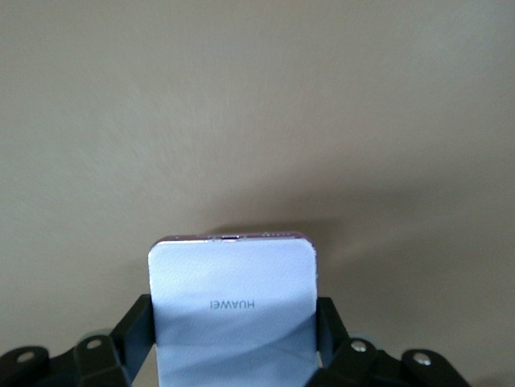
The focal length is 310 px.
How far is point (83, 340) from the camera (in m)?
0.112
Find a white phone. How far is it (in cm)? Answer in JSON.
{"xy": [235, 296], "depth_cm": 13.9}
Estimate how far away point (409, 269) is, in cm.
19.5
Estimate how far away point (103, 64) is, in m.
0.186
